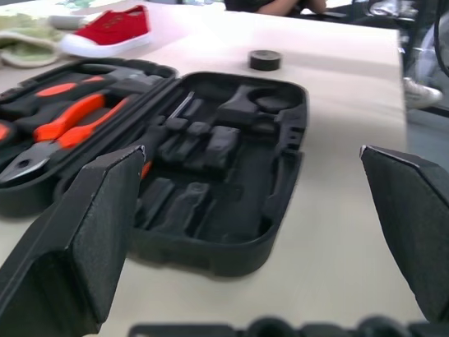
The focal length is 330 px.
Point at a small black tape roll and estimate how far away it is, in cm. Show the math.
Location: (263, 61)
Edges: (249, 60), (280, 60)
Apparent span = 280 - 249 = 31 px
True span: about 4.5 cm
Depth = focal length * true span / apparent span = 330 * 4.5 / 31 = 47.9 cm
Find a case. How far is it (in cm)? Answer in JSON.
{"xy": [219, 174], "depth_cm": 23.9}
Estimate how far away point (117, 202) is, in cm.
7.8
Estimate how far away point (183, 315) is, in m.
0.157
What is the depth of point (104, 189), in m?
0.071
